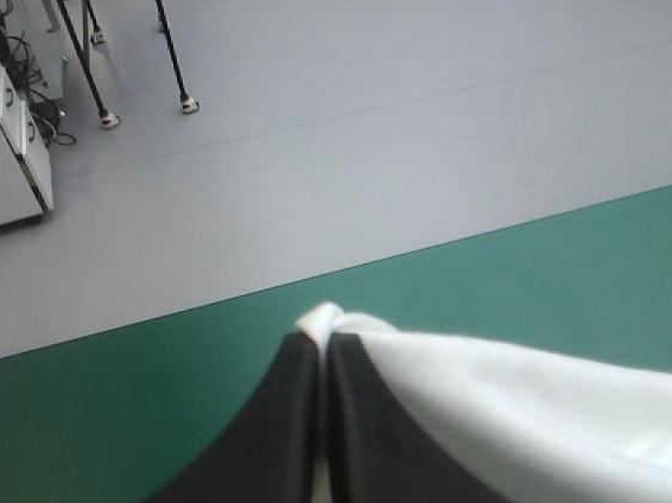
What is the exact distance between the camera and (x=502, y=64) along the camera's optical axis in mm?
2702

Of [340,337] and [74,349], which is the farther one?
[74,349]

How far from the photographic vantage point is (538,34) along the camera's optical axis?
2.89m

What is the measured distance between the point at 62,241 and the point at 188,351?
1.54m

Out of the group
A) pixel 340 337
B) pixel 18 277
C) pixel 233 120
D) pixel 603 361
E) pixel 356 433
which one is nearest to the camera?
pixel 356 433

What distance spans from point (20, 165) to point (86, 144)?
525 mm

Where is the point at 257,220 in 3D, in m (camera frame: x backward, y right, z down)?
(-2.012, -0.272, -0.109)

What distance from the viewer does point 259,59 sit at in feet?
9.52

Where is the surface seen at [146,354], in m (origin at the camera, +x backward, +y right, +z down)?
(-0.680, -0.218, 0.118)

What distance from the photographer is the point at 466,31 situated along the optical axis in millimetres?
2965

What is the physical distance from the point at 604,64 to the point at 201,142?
1.82 meters

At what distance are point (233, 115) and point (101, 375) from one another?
2025 millimetres

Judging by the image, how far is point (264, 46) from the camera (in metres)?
3.00

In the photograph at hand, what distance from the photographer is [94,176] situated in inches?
89.62

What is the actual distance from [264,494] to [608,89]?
2777mm

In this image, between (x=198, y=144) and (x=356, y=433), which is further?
(x=198, y=144)

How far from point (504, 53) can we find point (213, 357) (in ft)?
8.32

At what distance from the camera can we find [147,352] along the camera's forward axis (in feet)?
2.24

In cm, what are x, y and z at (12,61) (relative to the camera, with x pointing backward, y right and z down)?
(-233.2, -131.0, -77.4)

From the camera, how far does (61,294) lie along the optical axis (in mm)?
1817

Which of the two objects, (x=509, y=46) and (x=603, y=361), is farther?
(x=509, y=46)

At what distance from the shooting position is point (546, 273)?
739 millimetres

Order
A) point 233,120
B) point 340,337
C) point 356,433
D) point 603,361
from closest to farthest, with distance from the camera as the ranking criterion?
point 356,433
point 340,337
point 603,361
point 233,120
